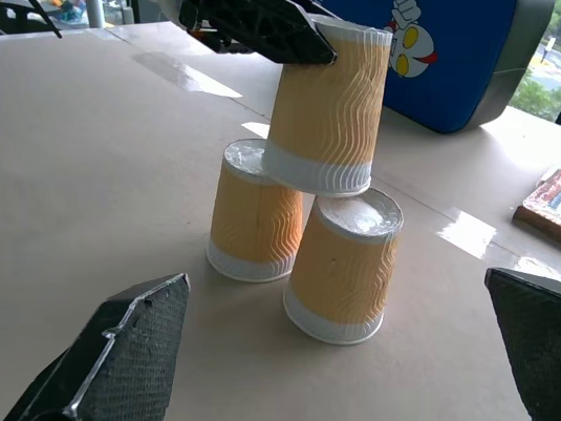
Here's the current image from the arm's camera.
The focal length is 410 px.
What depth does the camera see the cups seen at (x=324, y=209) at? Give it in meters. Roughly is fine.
It's 0.24 m away.
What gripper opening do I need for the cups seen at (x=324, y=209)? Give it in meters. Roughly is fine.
0.06 m wide.
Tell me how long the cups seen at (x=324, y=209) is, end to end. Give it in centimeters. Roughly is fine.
around 10 cm
